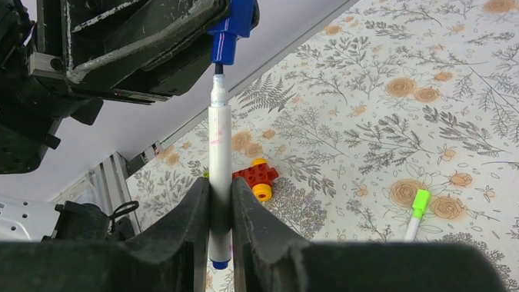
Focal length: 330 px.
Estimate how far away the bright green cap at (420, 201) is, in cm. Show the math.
Real size ≈ 3.3 cm
Endpoints: (416, 218), (424, 190)
Apparent size = √((424 − 416)² + (218 − 190)²) = 29 px
Distance = focal length × real size / apparent size = 330 × 3.3 / 29 = 37.6 cm
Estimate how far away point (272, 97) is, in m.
0.62
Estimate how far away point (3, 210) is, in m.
0.39
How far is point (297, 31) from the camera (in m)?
0.79
